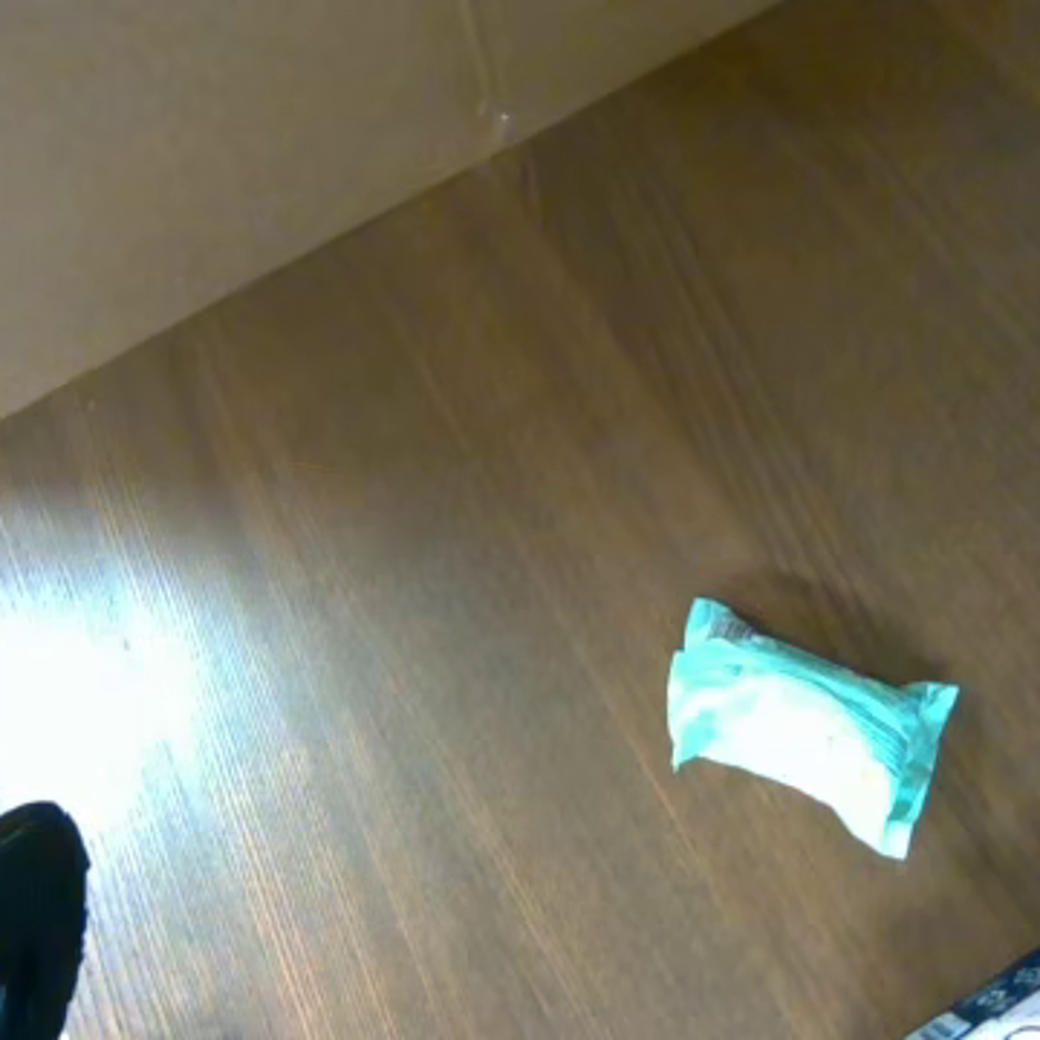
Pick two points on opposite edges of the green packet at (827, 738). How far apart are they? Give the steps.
Real span ≈ 11.4 cm
Endpoints: (668, 683), (930, 774)
Span in the image = √((930 − 668)² + (774 − 683)²) = 277 px
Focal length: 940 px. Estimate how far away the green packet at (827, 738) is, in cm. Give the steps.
Distance = focal length × real span / span in the image = 940 × 11.4 / 277 = 38.7 cm
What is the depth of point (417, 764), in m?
0.437
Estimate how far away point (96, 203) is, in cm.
44.5
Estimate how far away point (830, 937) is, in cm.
39.3
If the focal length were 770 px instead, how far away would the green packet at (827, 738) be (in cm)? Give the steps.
Distance = focal length × real span / span in the image = 770 × 11.4 / 277 = 31.7 cm
